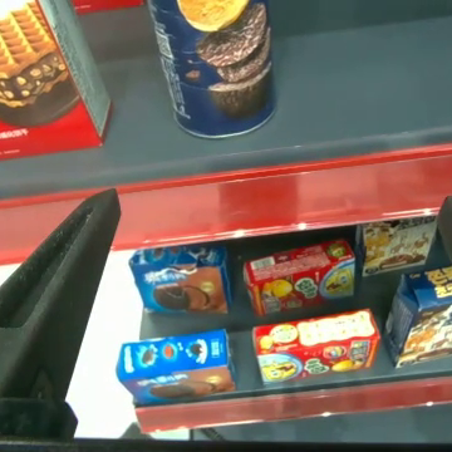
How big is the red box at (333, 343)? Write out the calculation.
True size: about 13.0 cm
Edges: (258, 356), (379, 336)
Apparent size = sqrt((379 - 258)^2 + (356 - 336)^2) = 123 px
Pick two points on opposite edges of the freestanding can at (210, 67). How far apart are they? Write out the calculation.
True size: about 5.3 cm
Edges: (163, 70), (270, 64)
Apparent size = sqrt((270 - 163)^2 + (70 - 64)^2) = 107 px
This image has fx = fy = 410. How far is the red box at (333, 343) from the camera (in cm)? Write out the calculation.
Distance from the camera = focal length * true size / apparent size = 410 * 13.0 / 123 = 43.3 cm
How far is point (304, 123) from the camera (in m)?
0.225
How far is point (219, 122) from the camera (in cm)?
21.5
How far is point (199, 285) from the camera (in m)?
0.520
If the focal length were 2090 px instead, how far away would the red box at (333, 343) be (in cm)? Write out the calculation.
Distance from the camera = focal length * true size / apparent size = 2090 * 13.0 / 123 = 220.9 cm
